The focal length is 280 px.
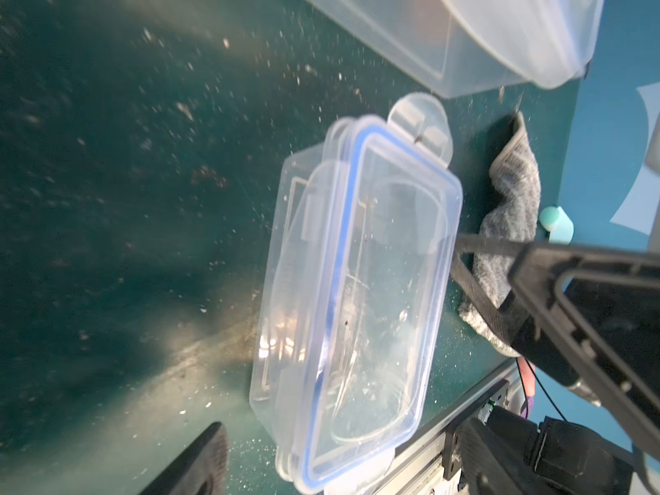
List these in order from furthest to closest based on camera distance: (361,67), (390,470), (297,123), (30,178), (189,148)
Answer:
(390,470) > (361,67) > (297,123) > (189,148) > (30,178)

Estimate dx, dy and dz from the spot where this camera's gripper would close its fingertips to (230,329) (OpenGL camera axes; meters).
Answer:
(-0.051, 0.022, -0.038)

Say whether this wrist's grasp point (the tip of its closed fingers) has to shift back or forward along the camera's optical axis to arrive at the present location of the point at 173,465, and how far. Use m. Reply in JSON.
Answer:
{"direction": "back", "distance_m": 0.021}

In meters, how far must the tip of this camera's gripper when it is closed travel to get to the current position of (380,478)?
0.191

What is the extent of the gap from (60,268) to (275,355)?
8.5 cm

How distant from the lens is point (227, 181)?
121 millimetres

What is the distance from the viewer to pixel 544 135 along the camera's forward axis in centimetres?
39.7

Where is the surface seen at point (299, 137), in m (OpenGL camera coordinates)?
(-0.014, 0.050, -0.141)

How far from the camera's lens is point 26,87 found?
0.085m

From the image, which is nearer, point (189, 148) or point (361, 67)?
point (189, 148)

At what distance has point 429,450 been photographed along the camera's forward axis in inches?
11.23

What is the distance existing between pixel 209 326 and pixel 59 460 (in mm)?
61

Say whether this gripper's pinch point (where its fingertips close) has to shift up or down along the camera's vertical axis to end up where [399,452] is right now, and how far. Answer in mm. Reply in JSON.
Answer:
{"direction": "down", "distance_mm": 125}

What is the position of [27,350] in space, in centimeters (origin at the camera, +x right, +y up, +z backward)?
(-9.3, -3.0, -8.8)

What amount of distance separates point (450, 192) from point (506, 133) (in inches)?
9.06

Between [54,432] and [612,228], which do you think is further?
[612,228]

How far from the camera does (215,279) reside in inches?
4.80

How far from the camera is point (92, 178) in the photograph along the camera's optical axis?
9.5cm

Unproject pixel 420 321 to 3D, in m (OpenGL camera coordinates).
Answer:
(0.051, -0.040, -0.150)

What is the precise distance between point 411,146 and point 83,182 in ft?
0.379

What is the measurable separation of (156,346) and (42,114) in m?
0.077

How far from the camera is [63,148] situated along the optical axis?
90 mm

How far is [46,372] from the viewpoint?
0.299 ft

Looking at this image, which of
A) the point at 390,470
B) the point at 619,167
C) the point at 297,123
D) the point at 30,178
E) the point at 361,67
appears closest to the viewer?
the point at 30,178

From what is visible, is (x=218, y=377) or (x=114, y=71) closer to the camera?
(x=114, y=71)

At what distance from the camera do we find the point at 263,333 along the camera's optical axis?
0.139 metres
